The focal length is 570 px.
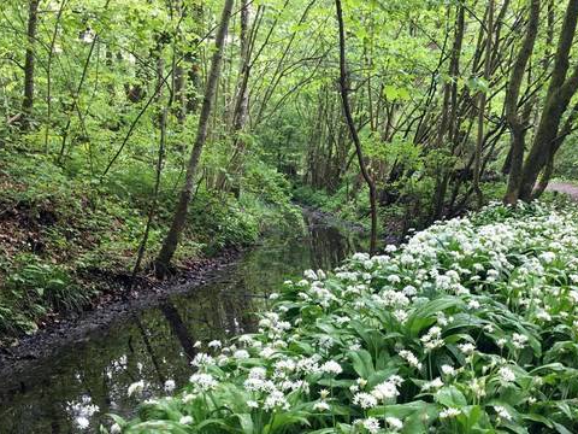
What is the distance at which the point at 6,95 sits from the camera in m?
13.0

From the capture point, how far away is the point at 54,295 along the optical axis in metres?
8.87

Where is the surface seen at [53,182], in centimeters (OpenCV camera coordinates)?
(-413, -61, 1040)

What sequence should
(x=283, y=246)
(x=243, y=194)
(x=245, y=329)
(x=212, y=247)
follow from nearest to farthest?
(x=245, y=329), (x=212, y=247), (x=283, y=246), (x=243, y=194)

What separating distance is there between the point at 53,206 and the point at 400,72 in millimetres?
6805

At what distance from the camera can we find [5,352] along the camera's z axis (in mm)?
7505

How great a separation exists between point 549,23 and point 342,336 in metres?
13.9

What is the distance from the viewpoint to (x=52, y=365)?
7.22m

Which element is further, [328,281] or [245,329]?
[245,329]

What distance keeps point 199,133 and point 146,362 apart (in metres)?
4.67

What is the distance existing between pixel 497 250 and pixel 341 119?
23.8 m

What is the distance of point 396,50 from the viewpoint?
14213mm

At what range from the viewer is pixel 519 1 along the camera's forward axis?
42.6ft

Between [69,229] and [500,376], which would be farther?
[69,229]

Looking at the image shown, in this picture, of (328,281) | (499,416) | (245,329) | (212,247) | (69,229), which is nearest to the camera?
(499,416)

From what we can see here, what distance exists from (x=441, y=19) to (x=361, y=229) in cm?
775

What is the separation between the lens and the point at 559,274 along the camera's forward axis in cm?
608

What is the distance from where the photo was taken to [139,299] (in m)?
10.1

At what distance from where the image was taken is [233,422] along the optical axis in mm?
3261

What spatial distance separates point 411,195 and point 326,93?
13.3 m

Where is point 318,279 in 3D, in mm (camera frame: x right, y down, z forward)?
(317, 657, 6007)

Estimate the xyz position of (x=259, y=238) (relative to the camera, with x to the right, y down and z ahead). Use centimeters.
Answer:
(-89, 65, 1758)

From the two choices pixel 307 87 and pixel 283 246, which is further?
pixel 307 87
